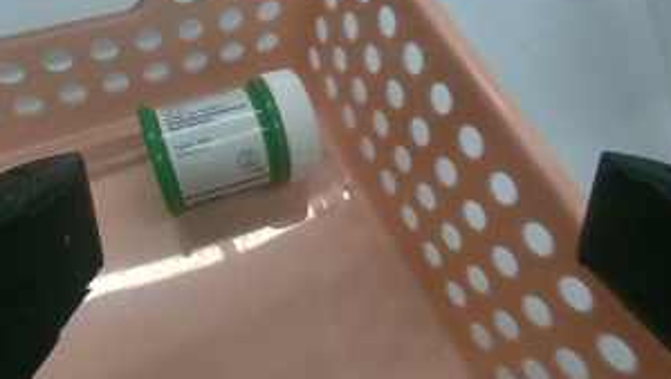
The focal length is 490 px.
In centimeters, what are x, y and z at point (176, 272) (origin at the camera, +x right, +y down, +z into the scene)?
(-5.6, 2.9, 16.8)

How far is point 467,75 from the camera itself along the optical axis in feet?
0.409

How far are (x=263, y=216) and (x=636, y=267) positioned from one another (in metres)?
0.128

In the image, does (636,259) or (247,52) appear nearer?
(636,259)

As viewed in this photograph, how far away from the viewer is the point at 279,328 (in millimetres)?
165

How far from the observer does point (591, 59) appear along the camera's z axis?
0.830 feet

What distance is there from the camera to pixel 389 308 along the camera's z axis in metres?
0.175

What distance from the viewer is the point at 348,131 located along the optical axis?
0.190 metres

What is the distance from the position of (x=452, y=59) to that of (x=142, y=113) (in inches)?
3.94

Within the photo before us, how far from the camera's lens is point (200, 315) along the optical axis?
0.163 meters

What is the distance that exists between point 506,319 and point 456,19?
0.166 meters

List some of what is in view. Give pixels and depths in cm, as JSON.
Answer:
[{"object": "green-capped jar", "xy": [225, 140], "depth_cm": 15.9}, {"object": "pink basket", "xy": [465, 155], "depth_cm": 13.5}]

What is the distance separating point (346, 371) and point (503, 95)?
10.1 centimetres

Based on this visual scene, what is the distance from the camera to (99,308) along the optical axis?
158mm

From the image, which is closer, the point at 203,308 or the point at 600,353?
the point at 600,353

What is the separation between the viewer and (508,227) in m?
0.129

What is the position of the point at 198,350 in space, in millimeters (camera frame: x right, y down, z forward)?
(-45, 53, 157)

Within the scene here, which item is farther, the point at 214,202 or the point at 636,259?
the point at 214,202
